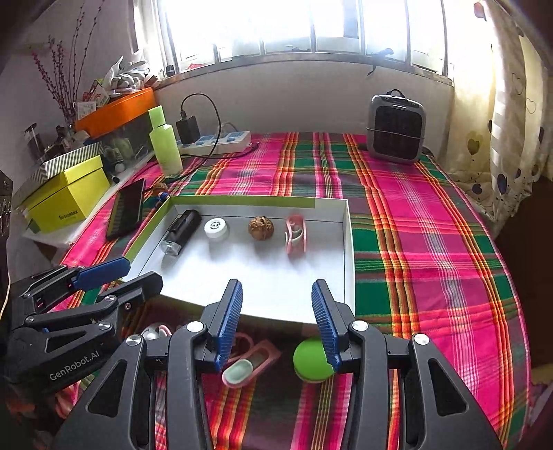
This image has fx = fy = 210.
Q1. Say which is nearer to the lens: the spot at (416, 183) or the spot at (284, 340). Answer in a sentence.
A1. It looks like the spot at (284, 340) is nearer.

Q2. Where along the depth axis is the spot at (238, 410), counting from the camera? Answer in a sentence.
A2. It's 12.3 cm away.

Q3. From where this photo was taken, how far away is the spot at (383, 158)? Answer in a sentence.
A3. It's 36.8 cm away.

Q4. Ranking the spot at (190, 135) and the spot at (283, 225) by distance from the camera, which comes out farther? Answer in a sentence.
A4. The spot at (190, 135) is farther.

Q5. Along the viewing direction, how far away is the spot at (400, 133)? Tell me briefly.
A5. Roughly 31.8 cm.

Q6. how far between the spot at (416, 183) and the spot at (238, 410)
Answer in a sentence.
A6. They're about 40.7 cm apart.

Q7. How far from the spot at (400, 133) is the spot at (283, 225)? Tell me briefly.
A7. Close to 29.2 cm.

